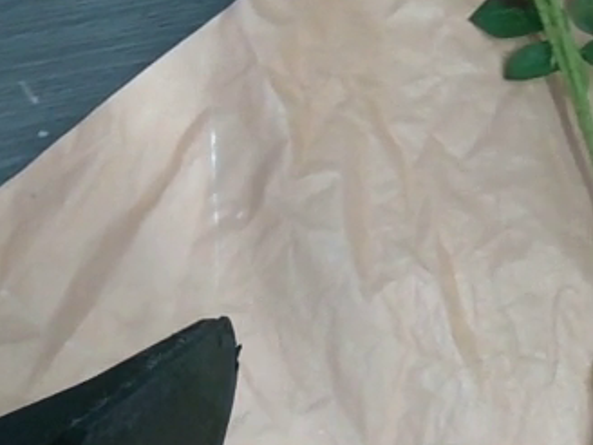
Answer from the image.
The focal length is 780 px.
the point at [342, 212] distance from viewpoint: 34 cm.
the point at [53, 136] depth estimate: 34 cm.
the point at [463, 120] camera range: 36 cm.
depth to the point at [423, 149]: 35 cm.
